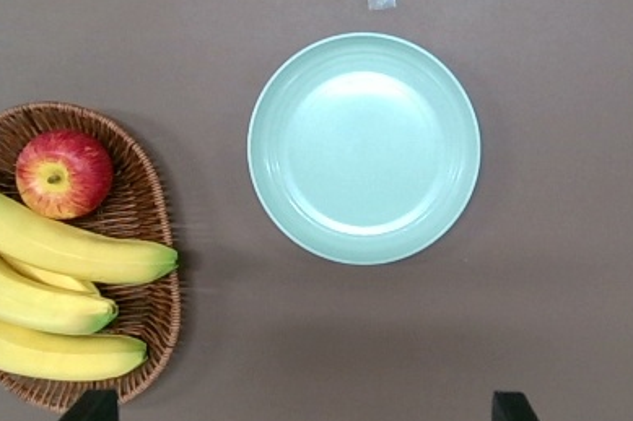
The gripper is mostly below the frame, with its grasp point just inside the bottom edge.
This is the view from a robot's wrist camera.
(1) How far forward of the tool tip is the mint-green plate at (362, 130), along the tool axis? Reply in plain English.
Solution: In the pointing direction, the distance still to close between the jaws and the mint-green plate at (362, 130) is 39.7 cm.
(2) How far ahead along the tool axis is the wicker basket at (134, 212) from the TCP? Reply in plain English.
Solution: The forward distance from the fingertips along the gripper's axis to the wicker basket at (134, 212) is 40.6 cm.
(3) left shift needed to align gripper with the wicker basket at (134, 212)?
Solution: yes
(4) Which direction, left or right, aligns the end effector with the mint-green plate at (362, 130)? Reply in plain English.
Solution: To center on the mint-green plate at (362, 130), the arm must translate right.
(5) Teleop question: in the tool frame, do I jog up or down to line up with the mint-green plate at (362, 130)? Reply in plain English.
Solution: For pointing at the mint-green plate at (362, 130), the required vertical shift in the gripper's own frame is up.
